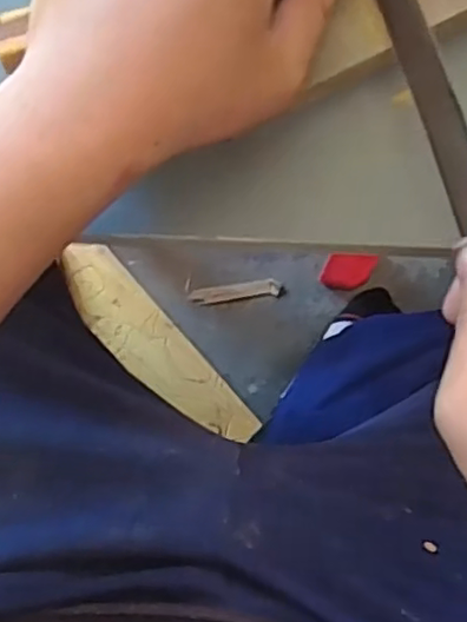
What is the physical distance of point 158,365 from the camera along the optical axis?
2.455 feet

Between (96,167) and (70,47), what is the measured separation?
3.8cm

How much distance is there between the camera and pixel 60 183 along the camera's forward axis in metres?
0.23

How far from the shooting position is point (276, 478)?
0.38 m

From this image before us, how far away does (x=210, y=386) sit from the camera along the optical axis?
2.447 ft

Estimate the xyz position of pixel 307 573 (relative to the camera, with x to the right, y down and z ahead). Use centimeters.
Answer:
(3.6, 12.9, 34.5)

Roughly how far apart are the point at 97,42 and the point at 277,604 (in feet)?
0.82

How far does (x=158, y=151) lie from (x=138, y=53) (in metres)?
0.03

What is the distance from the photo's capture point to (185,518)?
34.6 cm

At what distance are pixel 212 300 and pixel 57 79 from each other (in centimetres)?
55.3

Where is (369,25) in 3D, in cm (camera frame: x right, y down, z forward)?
(5.2, -11.1, 30.9)

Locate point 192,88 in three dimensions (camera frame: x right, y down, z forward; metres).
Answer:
(-0.014, -0.071, 0.245)

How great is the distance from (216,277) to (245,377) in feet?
0.37

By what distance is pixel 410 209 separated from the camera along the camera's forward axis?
12.70 inches

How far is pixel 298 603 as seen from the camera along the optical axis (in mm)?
335

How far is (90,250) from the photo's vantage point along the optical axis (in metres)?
0.76

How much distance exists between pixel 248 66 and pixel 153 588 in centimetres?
22.2

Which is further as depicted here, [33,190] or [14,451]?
[14,451]

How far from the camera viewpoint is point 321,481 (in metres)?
0.38

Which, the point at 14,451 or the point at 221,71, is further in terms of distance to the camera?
the point at 14,451
